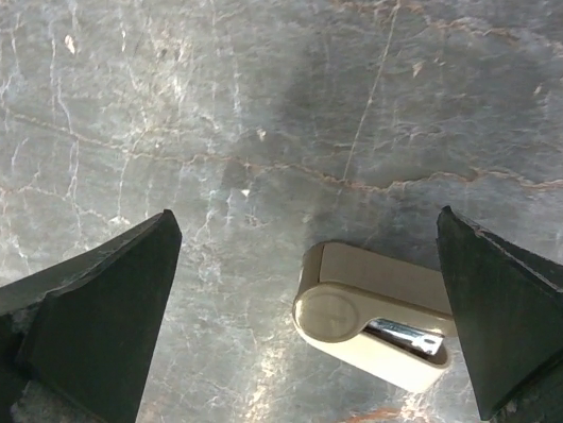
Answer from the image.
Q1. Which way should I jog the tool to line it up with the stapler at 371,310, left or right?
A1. Right, as far as I can tell.

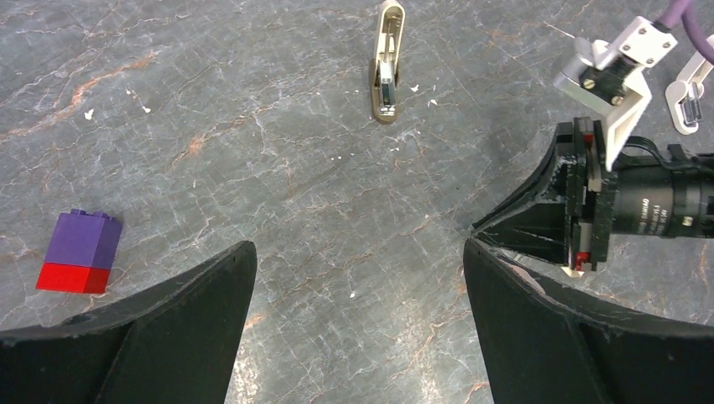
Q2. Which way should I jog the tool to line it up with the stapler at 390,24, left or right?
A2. Right, as far as I can tell.

